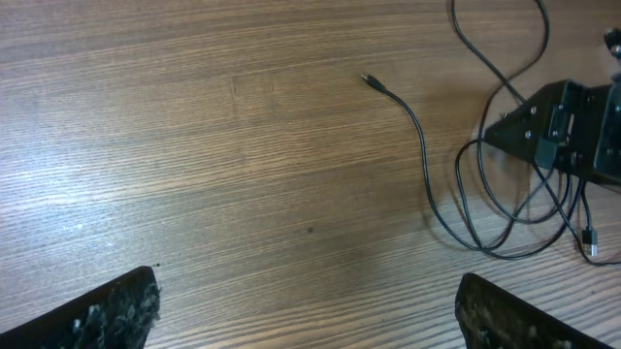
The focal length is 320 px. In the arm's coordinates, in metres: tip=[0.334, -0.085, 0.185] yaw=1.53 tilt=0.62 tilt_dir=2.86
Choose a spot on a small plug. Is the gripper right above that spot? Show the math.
Small plug: at (589, 234)
Spot straight below the gripper: (272, 241)
Error right in the picture ≈ 0.359 m
Error up in the picture ≈ 0.008 m
Picture right, in the arm's axes = (cos(yaw), sin(yaw)) = (cos(1.53), sin(1.53)) = (0.041, 0.999)
Picture up, in the arm's axes = (-sin(yaw), cos(yaw)) = (-0.999, 0.041)
Move = error right × picture right + error up × picture up = 0.359 × (0.041, 0.999) + 0.008 × (-0.999, 0.041) = (0.007, 0.359) m
Goal = tip + move = (0.334, -0.085) + (0.007, 0.359) = (0.341, 0.274) m
Distance to move = √(0.007² + 0.359²) = 0.359 m
Lined up (within 0.02 m)? 0.359 ≥ 0.02, so no
